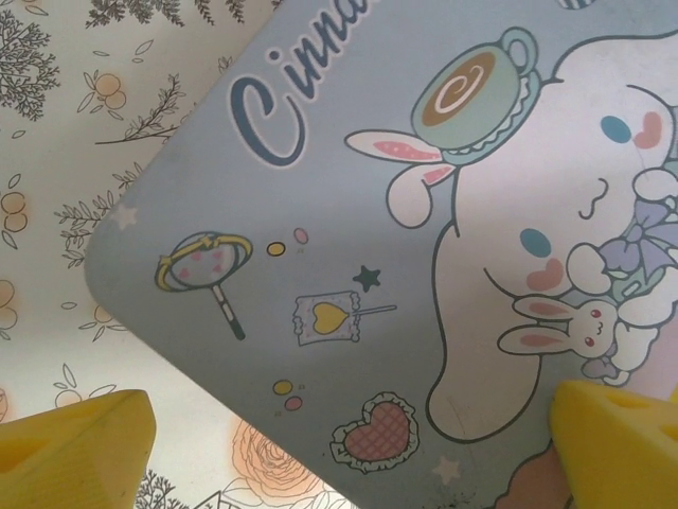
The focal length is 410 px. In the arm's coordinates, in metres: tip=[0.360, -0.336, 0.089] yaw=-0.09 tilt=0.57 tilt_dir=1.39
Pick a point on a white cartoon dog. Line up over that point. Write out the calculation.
White cartoon dog: at (552, 190)
Going straight down, the gripper lands at: (350, 405)
Offset right in the picture ≈ 0.048 m
Offset up in the picture ≈ 0.048 m
Picture right, in the arm's axes = (cos(yaw), sin(yaw)) = (cos(-0.09), sin(-0.09)) = (0.996, -0.090)
Picture up, in the arm's axes = (-sin(yaw), cos(yaw)) = (0.090, 0.996)
Move = offset right × picture right + offset up × picture up = 0.048 × (0.996, -0.090) + 0.048 × (0.090, 0.996) = (0.052, 0.043) m
Target = tip + move = (0.360, -0.336) + (0.052, 0.043) = (0.412, -0.293) m
Length of the move = √(0.052² + 0.043²) = 0.067 m
Lined up already (within 0.02 m)? 0.067 ≥ 0.02, so no
